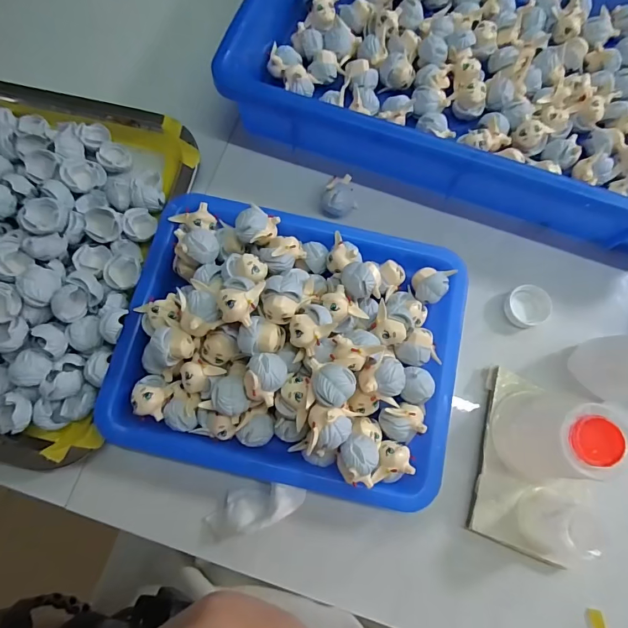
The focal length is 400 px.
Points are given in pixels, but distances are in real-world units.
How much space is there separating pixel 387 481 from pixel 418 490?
19mm

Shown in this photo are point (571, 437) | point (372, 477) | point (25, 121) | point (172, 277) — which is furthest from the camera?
point (25, 121)

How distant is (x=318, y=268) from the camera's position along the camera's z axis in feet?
0.91

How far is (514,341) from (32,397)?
0.33m

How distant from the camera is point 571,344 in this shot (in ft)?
0.96

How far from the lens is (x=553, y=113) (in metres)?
0.31

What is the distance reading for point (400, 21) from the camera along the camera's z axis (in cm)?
33.4

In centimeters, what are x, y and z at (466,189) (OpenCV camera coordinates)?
(11.2, -9.1, 29.4)

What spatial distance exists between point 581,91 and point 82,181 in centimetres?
38.8

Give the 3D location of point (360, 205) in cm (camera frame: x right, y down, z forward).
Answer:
(3.7, -8.4, 31.4)

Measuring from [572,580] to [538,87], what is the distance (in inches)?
14.29

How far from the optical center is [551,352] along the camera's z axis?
291mm

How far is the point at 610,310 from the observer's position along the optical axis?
0.30 m

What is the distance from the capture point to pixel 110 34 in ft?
1.19

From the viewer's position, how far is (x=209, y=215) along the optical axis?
28.0 centimetres

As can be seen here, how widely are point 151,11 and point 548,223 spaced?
1.292 feet

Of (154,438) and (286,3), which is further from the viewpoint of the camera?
(286,3)

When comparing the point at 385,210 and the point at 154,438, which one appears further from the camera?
the point at 385,210

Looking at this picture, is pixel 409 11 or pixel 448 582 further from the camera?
pixel 409 11

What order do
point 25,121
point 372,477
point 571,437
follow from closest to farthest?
point 571,437 < point 372,477 < point 25,121

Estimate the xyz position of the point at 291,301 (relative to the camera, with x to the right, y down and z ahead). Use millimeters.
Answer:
(-13, -8, 238)

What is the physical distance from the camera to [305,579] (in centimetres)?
25.6

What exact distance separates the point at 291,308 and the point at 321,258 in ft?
0.18
